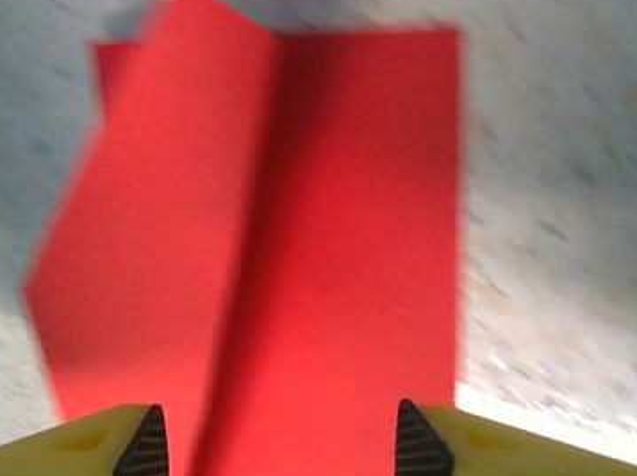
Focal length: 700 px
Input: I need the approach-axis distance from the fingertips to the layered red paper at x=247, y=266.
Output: around 6.2 cm
